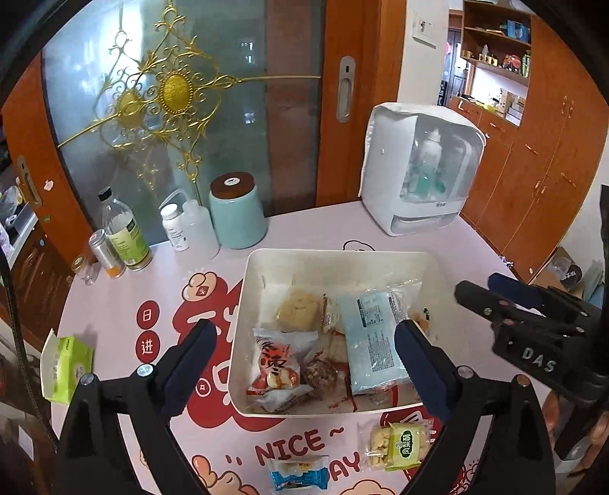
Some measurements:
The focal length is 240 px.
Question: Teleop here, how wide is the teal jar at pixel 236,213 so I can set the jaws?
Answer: ~10.0 cm

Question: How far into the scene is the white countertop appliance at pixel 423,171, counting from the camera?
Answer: ~42.0 cm

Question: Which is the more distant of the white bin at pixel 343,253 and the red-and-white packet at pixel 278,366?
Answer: the white bin

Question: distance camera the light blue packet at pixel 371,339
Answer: ~29.6 cm

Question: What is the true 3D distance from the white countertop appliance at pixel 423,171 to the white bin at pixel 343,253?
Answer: ~26.1 cm

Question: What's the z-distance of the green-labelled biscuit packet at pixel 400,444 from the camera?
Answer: ~20.3 cm

